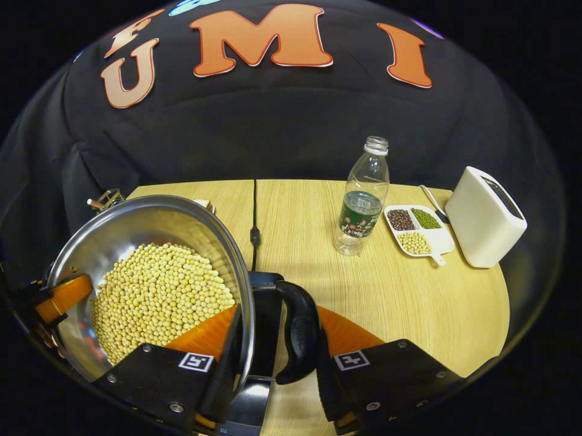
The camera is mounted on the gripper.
1. How far from the bench @ <367, 297> is the point at <340, 190>?
0.327 m
2. Which of the point at <238, 360> and the bench @ <367, 297> is at the front, depth-wise?
The point at <238, 360>
3. What's the range from the camera to the point at <176, 209>?
0.160 m
4. What depth does the camera see the point at <194, 102> at?
0.352 m
5. For this image, determine the depth of the point at <199, 95>.
0.340 m
